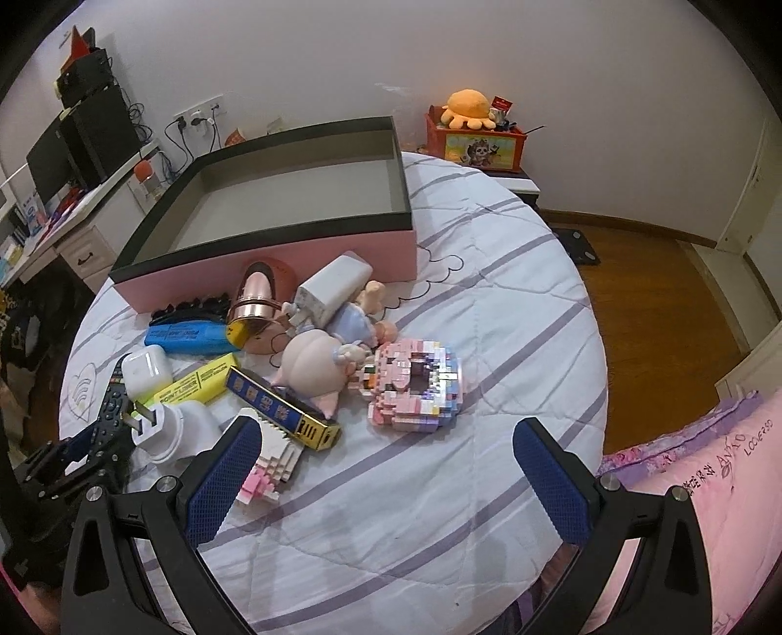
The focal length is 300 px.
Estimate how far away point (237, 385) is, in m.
0.17
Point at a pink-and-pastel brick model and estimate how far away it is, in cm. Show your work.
Position in the image: (411, 382)
Endpoints: (349, 382), (462, 387)
Span in the image = sqrt((462 - 349)^2 + (387 - 382)^2) = 113 px
Actual span: about 6.2 cm
Distance = focal length * actual span / span in the image = 300 * 6.2 / 113 = 16.5 cm
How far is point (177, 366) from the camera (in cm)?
19.7
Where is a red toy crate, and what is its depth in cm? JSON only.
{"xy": [476, 148], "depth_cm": 83.9}
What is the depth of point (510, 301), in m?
0.20
